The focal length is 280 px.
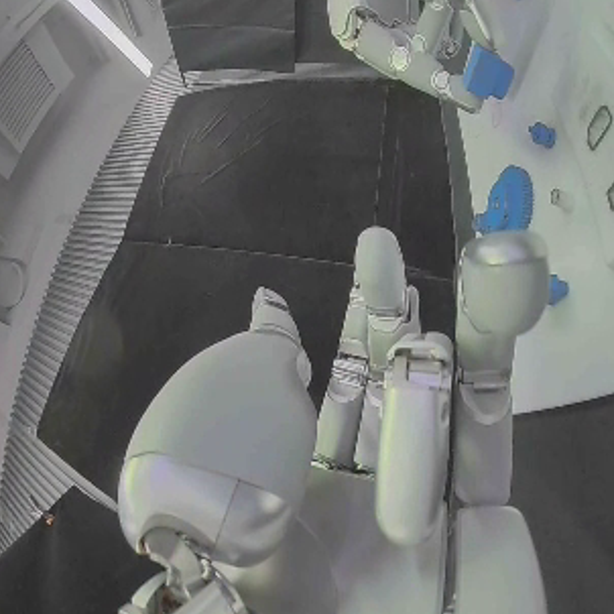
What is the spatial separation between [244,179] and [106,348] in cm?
73.8

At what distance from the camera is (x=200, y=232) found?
0.966 metres

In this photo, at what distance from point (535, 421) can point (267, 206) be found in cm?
91.1

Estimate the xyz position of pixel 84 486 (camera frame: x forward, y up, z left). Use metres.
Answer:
(0.638, -0.461, 0.706)

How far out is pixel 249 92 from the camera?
3.807 ft

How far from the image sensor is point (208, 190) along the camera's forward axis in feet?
3.350

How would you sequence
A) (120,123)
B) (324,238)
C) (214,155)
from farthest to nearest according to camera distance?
(120,123)
(214,155)
(324,238)

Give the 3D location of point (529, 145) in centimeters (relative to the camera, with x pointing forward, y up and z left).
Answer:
(17.8, 11.1, -19.2)

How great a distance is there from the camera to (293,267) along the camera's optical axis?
855mm

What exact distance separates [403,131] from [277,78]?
653 mm

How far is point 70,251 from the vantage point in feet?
3.766

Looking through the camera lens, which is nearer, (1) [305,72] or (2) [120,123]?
(1) [305,72]

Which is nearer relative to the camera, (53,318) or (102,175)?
(53,318)

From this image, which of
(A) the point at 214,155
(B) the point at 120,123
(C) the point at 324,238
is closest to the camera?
(C) the point at 324,238

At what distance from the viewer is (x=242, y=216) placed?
0.949 metres

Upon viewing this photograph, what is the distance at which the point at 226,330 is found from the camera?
826 millimetres

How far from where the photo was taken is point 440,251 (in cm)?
77.9

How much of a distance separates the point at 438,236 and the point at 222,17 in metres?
1.150

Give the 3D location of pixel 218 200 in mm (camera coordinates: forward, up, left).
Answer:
(995, 328, 338)

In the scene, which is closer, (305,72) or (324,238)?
(324,238)

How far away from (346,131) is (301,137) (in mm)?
175

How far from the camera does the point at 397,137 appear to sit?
0.920 meters

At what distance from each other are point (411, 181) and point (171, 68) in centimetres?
165.8
